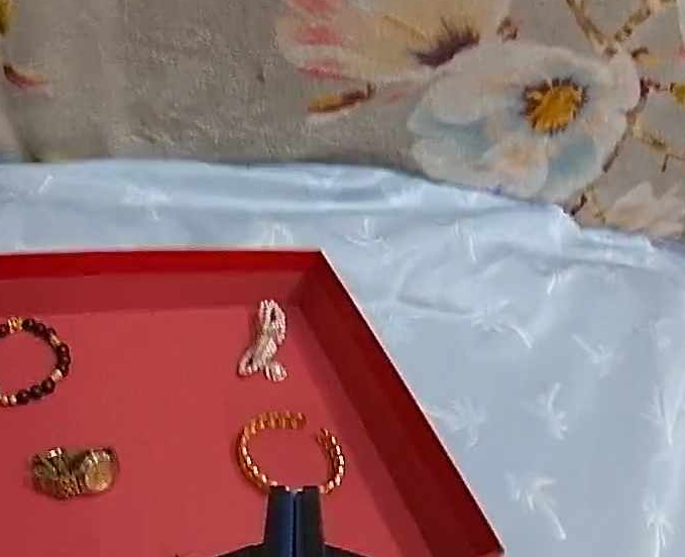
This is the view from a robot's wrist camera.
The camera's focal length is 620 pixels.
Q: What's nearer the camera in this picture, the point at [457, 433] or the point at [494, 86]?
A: point at [457, 433]
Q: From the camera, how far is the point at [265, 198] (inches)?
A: 20.0
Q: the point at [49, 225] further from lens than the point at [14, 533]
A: yes
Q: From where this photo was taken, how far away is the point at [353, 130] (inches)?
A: 21.1
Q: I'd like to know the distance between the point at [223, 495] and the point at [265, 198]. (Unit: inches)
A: 10.9
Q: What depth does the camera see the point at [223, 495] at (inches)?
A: 11.7
